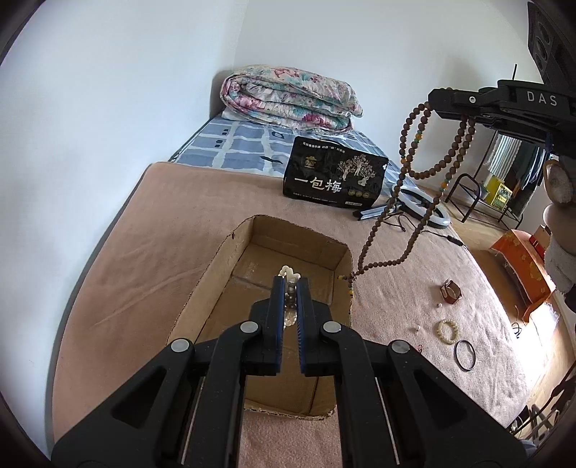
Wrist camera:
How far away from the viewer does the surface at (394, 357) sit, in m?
I'd estimate 0.061m.
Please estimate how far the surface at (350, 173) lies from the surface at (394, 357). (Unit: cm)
They're about 48.0cm apart.
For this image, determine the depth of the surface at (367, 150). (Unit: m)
Looks like 1.156m.
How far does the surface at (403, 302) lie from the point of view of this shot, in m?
Roughly 0.353m.
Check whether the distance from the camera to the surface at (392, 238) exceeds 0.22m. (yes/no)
yes
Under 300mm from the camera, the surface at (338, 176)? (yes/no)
no
